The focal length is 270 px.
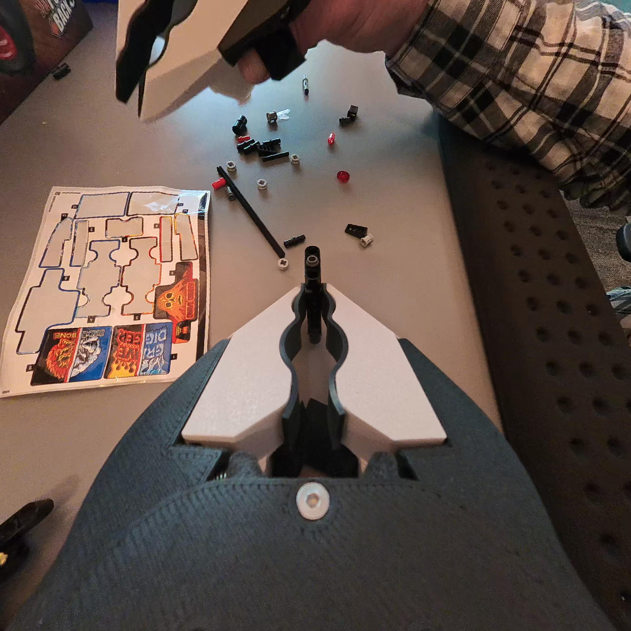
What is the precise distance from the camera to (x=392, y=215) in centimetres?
22.1

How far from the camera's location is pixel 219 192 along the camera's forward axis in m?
0.207

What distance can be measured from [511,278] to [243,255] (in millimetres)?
188

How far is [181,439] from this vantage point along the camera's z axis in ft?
0.209

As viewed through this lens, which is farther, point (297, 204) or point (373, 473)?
point (297, 204)

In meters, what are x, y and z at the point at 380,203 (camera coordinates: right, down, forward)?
(0.055, -0.095, 0.225)

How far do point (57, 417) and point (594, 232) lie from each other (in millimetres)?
2000

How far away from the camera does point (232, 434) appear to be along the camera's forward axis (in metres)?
0.064

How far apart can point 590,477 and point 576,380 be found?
5.2cm

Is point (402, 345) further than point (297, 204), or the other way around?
point (297, 204)

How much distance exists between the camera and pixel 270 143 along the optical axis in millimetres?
227

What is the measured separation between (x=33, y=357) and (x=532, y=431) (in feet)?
0.926

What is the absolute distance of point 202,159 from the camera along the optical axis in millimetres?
216

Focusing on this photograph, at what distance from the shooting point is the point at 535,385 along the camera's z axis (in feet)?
0.523

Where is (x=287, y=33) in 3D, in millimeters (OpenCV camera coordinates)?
(-15, -153, 144)

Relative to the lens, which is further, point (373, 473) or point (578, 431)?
point (578, 431)

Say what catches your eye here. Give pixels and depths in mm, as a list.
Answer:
- short black lego beam (312, 273): 126 mm
- long black axle (249, 211): 198 mm
- red round stud (342, 176): 224 mm
- grey table (393, 308): 189 mm

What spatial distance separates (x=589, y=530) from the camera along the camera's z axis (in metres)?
0.133
